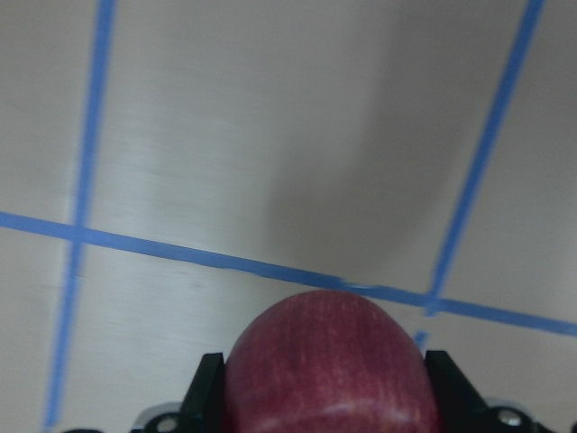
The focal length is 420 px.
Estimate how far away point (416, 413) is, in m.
0.121
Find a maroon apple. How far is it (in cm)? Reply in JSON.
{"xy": [323, 363], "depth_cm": 12.5}
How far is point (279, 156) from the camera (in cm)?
26.8
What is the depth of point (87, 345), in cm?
30.7
